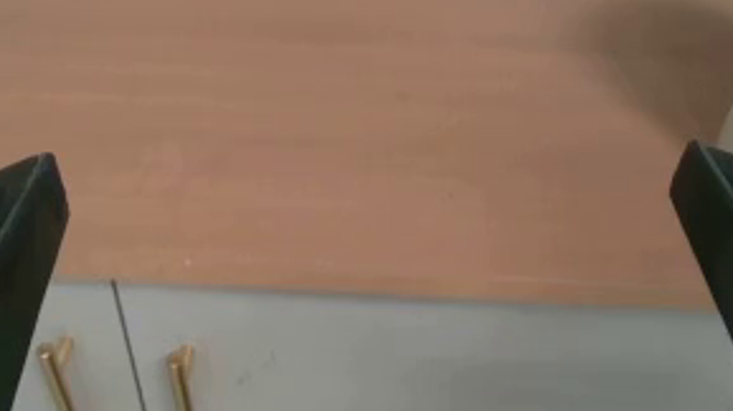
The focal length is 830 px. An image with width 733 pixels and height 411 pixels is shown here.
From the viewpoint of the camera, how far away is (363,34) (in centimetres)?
64.2

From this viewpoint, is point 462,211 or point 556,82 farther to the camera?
point 556,82

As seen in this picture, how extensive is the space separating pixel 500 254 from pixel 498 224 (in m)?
0.026

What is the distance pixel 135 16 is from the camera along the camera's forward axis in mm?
649

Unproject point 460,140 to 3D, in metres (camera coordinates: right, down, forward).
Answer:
(0.060, -0.042, 0.544)

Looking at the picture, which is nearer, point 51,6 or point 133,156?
point 133,156

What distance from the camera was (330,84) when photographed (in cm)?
58.7

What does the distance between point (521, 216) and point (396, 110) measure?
4.96 inches

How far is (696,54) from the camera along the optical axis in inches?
25.16

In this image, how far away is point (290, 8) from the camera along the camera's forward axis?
0.670 meters

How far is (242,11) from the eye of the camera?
2.174ft

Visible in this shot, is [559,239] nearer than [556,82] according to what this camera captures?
Yes

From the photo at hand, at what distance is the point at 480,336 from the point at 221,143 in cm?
20.3

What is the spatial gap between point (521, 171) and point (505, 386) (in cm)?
13.7

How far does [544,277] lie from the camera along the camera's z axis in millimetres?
455

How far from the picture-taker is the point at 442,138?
0.543m

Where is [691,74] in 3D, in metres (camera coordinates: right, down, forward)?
(0.235, -0.095, 0.616)

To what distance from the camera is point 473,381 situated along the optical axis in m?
0.526

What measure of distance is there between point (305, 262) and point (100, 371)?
184mm

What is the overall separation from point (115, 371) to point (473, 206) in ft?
0.843

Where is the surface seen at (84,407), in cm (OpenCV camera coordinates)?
(-20.0, 14.3, 57.0)
